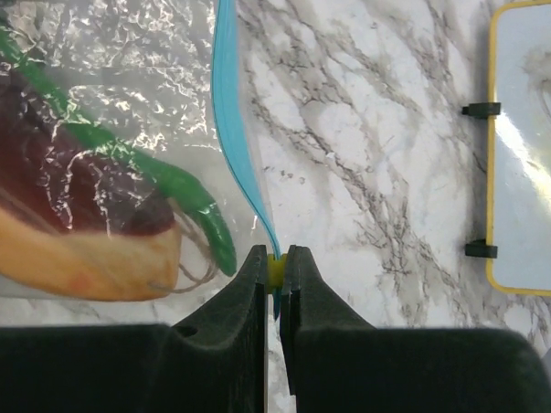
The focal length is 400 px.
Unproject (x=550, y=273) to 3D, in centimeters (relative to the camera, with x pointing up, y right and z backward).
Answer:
(-6.7, 27.6, -37.7)

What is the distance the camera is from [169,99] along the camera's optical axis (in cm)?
30.1

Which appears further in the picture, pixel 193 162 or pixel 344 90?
pixel 344 90

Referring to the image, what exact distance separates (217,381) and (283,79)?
0.315 m

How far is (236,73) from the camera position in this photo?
322mm

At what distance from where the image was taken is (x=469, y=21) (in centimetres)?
41.2

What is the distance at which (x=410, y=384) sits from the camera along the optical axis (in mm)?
30

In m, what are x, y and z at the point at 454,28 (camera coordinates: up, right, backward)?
(0.189, 0.190, -0.404)

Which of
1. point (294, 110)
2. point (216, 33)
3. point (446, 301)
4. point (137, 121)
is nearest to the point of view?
point (137, 121)

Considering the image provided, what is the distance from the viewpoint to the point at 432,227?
0.405 m

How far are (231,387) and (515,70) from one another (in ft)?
1.466

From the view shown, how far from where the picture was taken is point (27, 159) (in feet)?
0.554

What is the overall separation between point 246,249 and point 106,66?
17.1 centimetres

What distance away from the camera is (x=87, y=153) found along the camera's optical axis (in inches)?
6.92

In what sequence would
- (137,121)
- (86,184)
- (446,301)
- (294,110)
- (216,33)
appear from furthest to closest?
(446,301) > (294,110) > (216,33) > (137,121) > (86,184)

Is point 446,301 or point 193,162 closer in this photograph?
point 193,162

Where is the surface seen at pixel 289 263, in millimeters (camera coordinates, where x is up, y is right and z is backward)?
(-17, 4, -120)

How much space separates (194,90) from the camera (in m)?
0.309

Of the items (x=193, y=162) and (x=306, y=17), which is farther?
(x=306, y=17)

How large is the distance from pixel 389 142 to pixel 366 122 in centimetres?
3.2

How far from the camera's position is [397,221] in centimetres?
38.8

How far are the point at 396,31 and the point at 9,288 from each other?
0.385 meters

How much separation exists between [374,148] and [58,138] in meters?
0.275
